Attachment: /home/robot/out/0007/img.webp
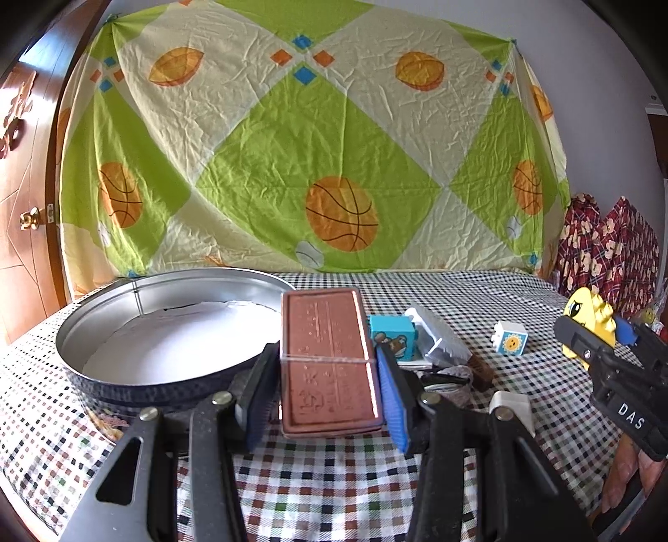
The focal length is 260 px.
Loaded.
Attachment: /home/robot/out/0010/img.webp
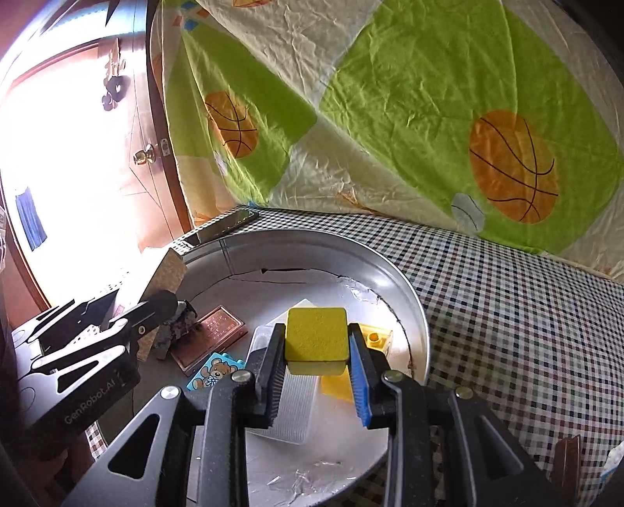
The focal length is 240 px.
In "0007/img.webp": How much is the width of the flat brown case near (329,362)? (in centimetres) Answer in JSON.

{"estimate_cm": 4.1}

